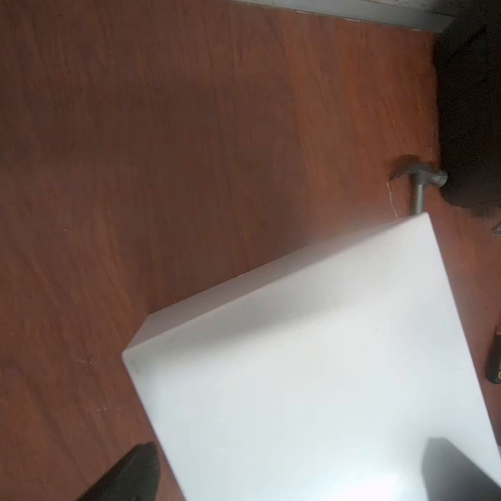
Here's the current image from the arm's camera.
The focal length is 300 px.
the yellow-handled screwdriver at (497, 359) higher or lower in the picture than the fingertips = higher
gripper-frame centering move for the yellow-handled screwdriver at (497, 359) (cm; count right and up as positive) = [+25.4, -17.3]
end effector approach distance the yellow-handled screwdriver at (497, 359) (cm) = 23.1
